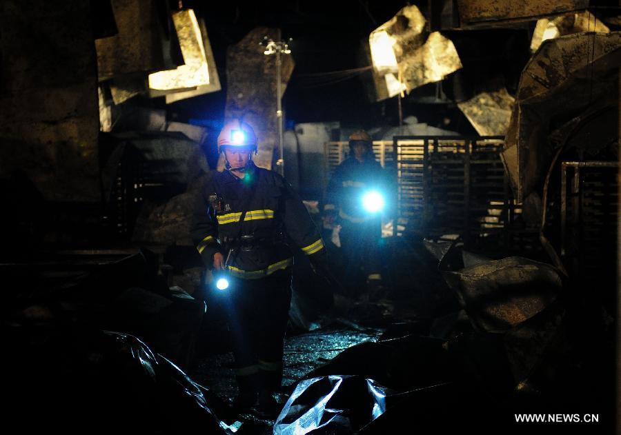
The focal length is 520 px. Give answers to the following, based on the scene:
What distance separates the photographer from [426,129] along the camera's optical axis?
64.2ft

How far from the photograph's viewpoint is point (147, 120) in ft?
42.6

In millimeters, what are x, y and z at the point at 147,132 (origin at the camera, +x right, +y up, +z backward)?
(-2530, 1316, -8016)

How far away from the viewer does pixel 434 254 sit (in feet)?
19.2

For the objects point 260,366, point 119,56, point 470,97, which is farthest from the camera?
point 470,97

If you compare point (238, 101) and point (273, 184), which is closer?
point (273, 184)

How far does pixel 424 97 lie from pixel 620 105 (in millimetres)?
15083

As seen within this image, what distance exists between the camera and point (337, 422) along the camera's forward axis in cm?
277

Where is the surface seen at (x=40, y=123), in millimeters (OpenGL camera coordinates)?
(-3155, 1096, -6039)

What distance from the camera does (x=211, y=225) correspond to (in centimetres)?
427

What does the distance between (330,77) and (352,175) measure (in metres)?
13.7

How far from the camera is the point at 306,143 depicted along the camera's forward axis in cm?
2177

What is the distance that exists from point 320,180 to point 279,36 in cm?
723

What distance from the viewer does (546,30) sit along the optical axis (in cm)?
838

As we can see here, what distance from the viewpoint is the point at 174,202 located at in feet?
24.4

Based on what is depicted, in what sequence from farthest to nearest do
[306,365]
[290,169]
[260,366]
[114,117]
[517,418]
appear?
[290,169], [114,117], [306,365], [260,366], [517,418]

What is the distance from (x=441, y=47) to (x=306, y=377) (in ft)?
30.2

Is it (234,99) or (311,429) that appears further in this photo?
(234,99)

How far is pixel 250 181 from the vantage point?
420 centimetres

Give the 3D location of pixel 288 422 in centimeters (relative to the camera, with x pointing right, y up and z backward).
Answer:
(-13, -121, -304)

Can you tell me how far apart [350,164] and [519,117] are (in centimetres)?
389

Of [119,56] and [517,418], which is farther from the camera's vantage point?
[119,56]

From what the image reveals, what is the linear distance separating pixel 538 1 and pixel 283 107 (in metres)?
16.4
